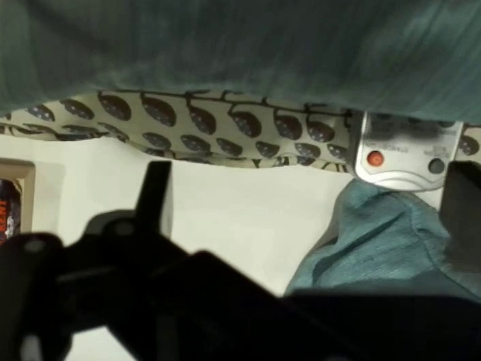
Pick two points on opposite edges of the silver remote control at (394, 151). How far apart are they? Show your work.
Physical size ≈ 4.4 cm
Edges: (357, 148), (452, 158)
Size in pixels = √((452 - 357)² + (158 - 148)²) = 96 px
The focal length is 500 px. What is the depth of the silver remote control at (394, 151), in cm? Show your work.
Depth = focal length · physical size / size in pixels = 500 · 4.4 / 96 = 22.9 cm
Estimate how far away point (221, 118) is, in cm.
25.0
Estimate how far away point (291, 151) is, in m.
0.27
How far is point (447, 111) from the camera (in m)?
0.15
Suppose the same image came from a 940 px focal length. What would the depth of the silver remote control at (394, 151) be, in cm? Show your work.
Depth = focal length · physical size / size in pixels = 940 · 4.4 / 96 = 43.1 cm
